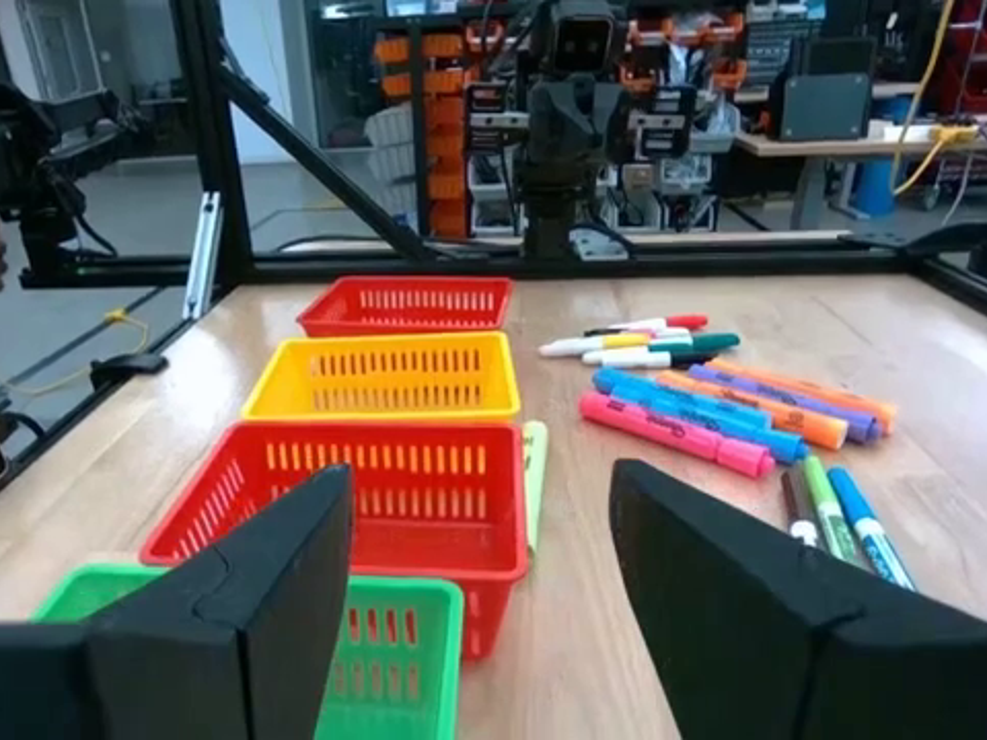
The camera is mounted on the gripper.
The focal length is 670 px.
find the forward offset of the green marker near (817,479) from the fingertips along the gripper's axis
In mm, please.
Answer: about 214 millimetres
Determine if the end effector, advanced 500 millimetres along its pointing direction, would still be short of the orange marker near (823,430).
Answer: nope
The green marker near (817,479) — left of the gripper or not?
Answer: nope
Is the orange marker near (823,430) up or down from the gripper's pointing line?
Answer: down
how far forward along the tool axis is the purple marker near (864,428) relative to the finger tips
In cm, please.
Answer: about 26.0 centimetres
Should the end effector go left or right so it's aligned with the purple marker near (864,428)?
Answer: right
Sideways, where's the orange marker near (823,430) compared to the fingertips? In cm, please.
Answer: 23.3 centimetres right
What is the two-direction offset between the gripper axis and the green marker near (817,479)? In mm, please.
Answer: 203 millimetres right / 121 millimetres down
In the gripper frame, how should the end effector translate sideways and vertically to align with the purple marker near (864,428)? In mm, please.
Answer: 256 millimetres right / 113 millimetres down
